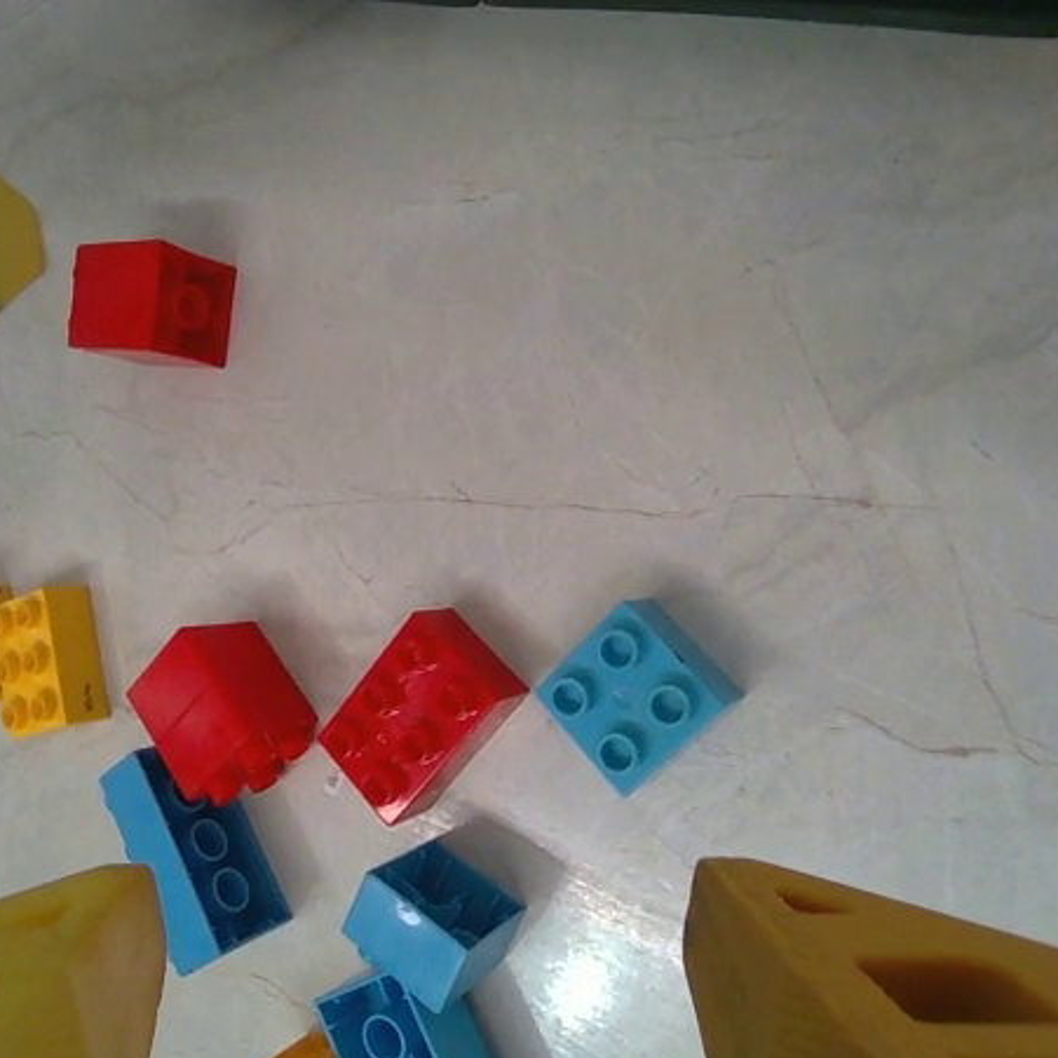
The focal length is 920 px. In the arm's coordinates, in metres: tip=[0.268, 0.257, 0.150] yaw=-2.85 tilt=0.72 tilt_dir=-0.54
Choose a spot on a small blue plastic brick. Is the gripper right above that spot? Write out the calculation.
Small blue plastic brick: at (200, 850)
Going straight down, the gripper lands at: (727, 744)
Error right in the picture ~ -0.149 m
Error up in the picture ~ -0.039 m
Picture right, in the arm's axes = (cos(yaw), sin(yaw)) = (cos(-2.85), sin(-2.85)) = (-0.958, -0.287)
Picture up, in the arm's axes = (-sin(yaw), cos(yaw)) = (0.287, -0.958)
Move = error right * picture right + error up * picture up = -0.149 * (-0.958, -0.287) + (-0.039) * (0.287, -0.958) = (0.132, 0.080) m
Goal = tip + move = (0.268, 0.257) + (0.132, 0.080) = (0.400, 0.337) m
Length of the move = sqrt(0.132**2 + 0.080**2) = 0.154 m
Lined up (within 0.02 m)? 0.154 >= 0.02, so no
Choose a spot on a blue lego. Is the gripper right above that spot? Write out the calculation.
Blue lego: at (430, 920)
Going straight down, the gripper lands at: (727, 744)
Error right in the picture ~ -0.064 m
Error up in the picture ~ -0.041 m
Picture right, in the arm's axes = (cos(yaw), sin(yaw)) = (cos(-2.85), sin(-2.85)) = (-0.958, -0.287)
Picture up, in the arm's axes = (-sin(yaw), cos(yaw)) = (0.287, -0.958)
Move = error right * picture right + error up * picture up = -0.064 * (-0.958, -0.287) + (-0.041) * (0.287, -0.958) = (0.050, 0.058) m
Goal = tip + move = (0.268, 0.257) + (0.050, 0.058) = (0.318, 0.315) m
Length of the move = sqrt(0.050**2 + 0.058**2) = 0.077 m
Lined up (within 0.02 m)? 0.077 >= 0.02, so no
